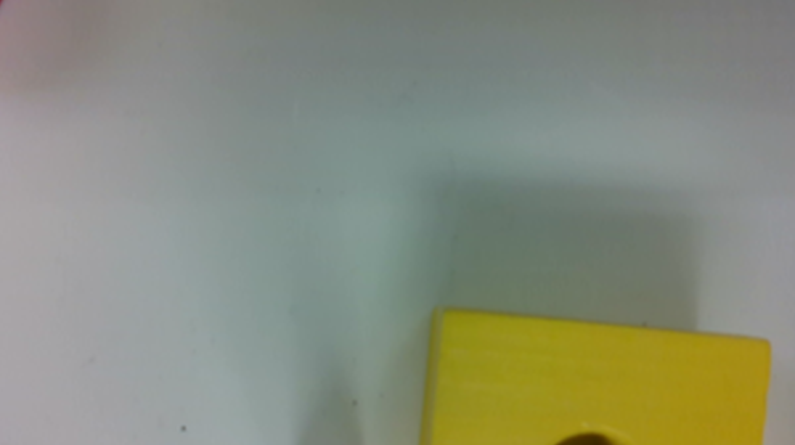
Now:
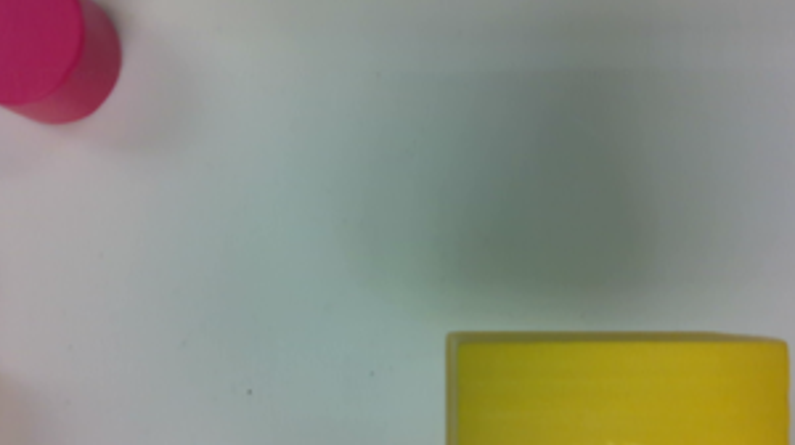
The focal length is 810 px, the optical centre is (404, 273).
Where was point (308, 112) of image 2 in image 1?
[268, 57]
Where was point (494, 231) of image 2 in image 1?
[524, 223]
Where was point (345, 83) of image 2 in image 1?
[320, 17]
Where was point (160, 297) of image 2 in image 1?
[58, 313]
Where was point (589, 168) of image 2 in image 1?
[656, 137]
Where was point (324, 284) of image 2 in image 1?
[289, 295]
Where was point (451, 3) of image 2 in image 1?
out of view
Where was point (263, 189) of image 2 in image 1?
[205, 162]
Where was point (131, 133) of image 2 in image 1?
[20, 84]
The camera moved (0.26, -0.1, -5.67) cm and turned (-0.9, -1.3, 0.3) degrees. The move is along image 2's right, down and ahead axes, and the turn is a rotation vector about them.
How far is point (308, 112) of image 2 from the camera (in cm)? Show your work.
In image 1: (268, 57)
Lens distortion: small
Corrected for the turn = (268, 57) rotated by (0.9, 1.3, -0.3) degrees = (285, 45)
Disparity in y = 45 - 112 = -67 px
Pixels from centre = 45 - 273 = -228 px
Depth = (focal length * move down - pixels from centre * move ahead) / disparity = (810 * (-0.1) - (-228) * (-5.67)) / (-67) = (-81 - 1292.76) / (-67) = -1373.76 / (-67) = 20.5 cm
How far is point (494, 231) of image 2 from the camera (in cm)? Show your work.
In image 1: (524, 223)
Lens distortion: small
Corrected for the turn = (524, 223) rotated by (0.9, 1.3, -0.3) degrees = (543, 209)
Disparity in x = 543 - 494 = 49 px
Pixels from centre = 543 - 404 = 139 px
Depth = (focal length * move right - pixels from centre * move ahead) / disparity = (810 * 0.26 - 139 * (-5.67)) / 49 = (210.6 - (-788.13)) / 49 = 998.73 / 49 = 20.4 cm
